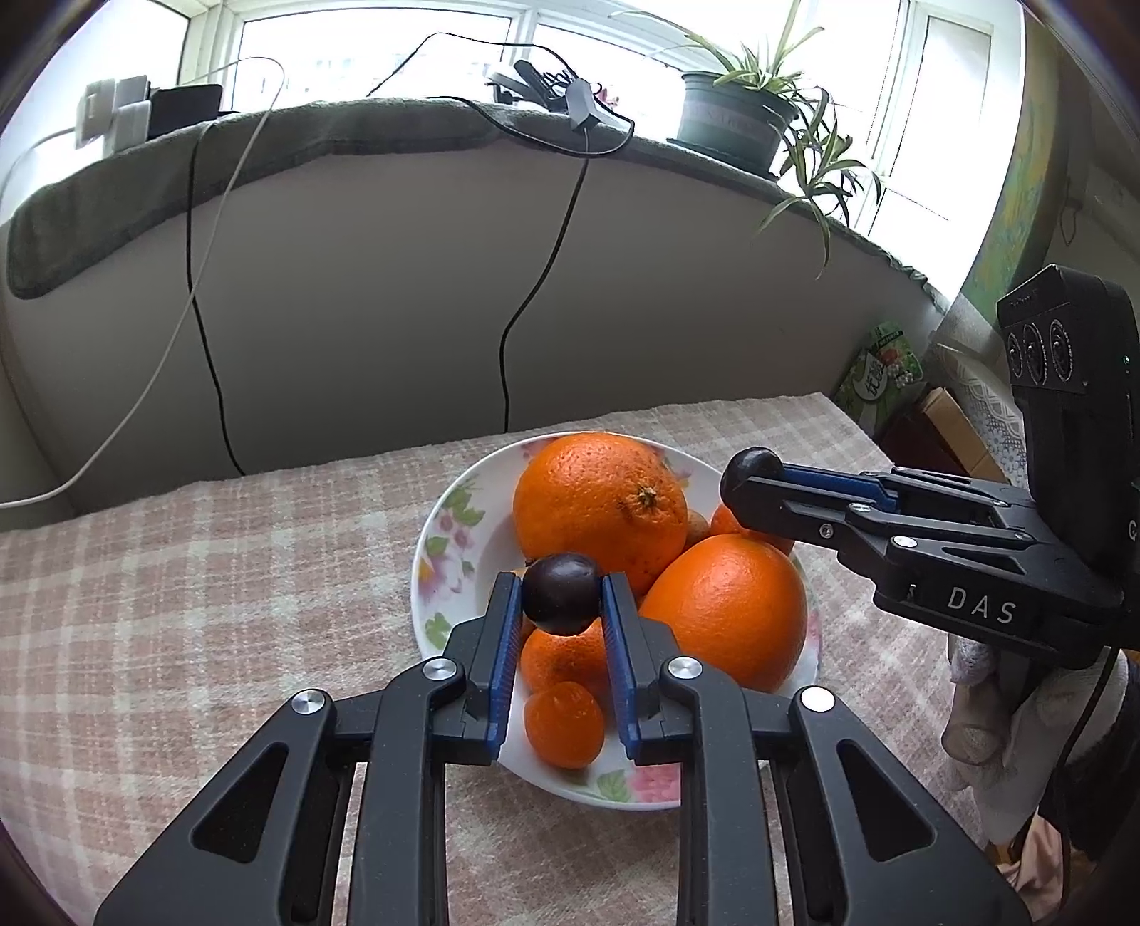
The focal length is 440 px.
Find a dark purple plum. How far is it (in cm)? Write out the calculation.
Pixel: (562, 608)
Opposite edges: (559, 635), (562, 553)
Size in the image = sqrt((562 - 559)^2 + (635 - 553)^2) = 82 px
Actual size ≈ 2.3 cm
Distance from the camera = focal length * actual size / size in the image = 440 * 2.3 / 82 = 12.3 cm
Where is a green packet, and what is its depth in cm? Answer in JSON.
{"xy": [880, 371], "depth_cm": 64.1}
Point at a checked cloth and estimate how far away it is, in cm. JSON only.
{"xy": [213, 606], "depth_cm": 14.6}
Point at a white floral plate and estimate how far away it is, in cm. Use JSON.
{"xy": [442, 527], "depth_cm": 17.3}
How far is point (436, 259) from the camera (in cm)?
29.0
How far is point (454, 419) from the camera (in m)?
0.397
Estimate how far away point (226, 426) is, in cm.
28.3
